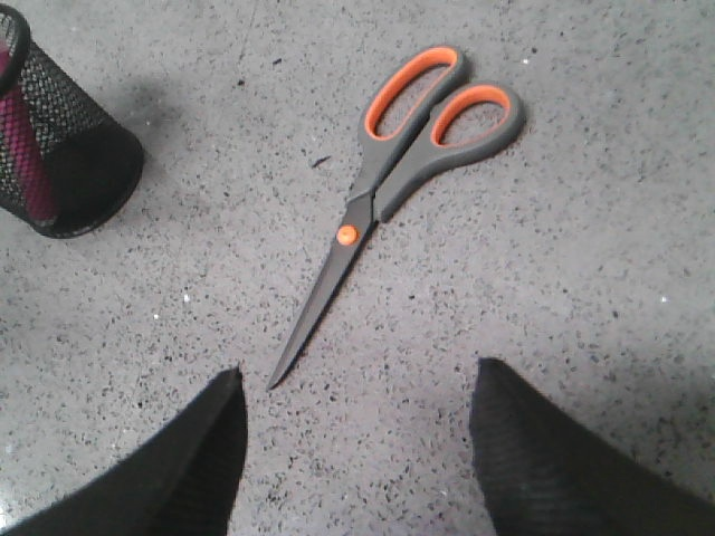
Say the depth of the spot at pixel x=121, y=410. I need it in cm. 26.6 centimeters
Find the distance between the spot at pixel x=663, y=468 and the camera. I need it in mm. 196 millimeters
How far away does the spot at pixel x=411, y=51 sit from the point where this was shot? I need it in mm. 317 millimeters
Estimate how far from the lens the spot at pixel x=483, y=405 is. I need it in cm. 10.7 centimeters
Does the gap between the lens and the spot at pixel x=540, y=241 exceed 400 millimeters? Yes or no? no
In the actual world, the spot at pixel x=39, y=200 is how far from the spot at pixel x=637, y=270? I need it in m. 0.301 meters
